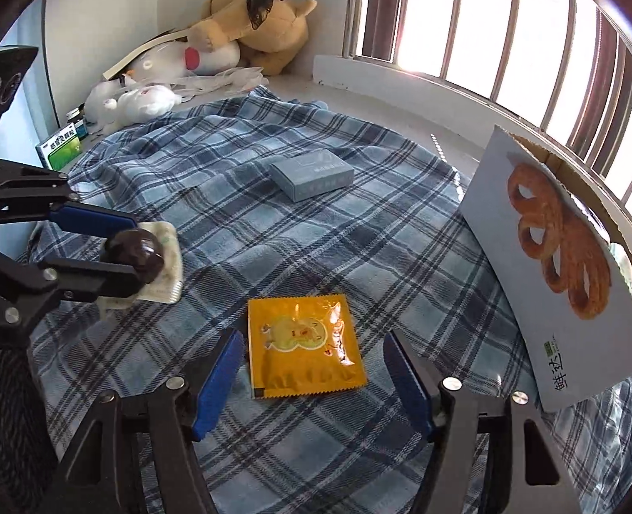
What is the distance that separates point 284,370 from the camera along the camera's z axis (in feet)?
0.383

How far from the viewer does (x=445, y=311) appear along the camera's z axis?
152mm

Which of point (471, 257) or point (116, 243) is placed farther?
point (471, 257)

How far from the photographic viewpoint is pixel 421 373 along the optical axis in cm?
7.9

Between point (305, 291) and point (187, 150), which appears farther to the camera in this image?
point (187, 150)

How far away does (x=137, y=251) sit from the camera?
0.108 metres

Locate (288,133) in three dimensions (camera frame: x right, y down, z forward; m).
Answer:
(-0.034, -0.157, 0.298)

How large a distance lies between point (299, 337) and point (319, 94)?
0.543 m

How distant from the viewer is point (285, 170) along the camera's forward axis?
211 millimetres

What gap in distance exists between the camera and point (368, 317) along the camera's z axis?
147mm

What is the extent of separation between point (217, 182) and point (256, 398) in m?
0.180

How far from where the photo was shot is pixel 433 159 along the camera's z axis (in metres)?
0.273

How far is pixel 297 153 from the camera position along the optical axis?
27.4 cm

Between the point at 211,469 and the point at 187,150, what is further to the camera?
the point at 187,150

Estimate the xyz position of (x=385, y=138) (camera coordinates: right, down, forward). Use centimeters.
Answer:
(9.0, -15.3, 29.6)

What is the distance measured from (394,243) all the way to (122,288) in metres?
0.181

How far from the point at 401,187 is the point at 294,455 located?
242 mm

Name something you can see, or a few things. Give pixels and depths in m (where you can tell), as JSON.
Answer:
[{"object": "flat yellow sachet", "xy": [304, 342], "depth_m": 0.129}, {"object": "green medicine box", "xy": [60, 148]}]
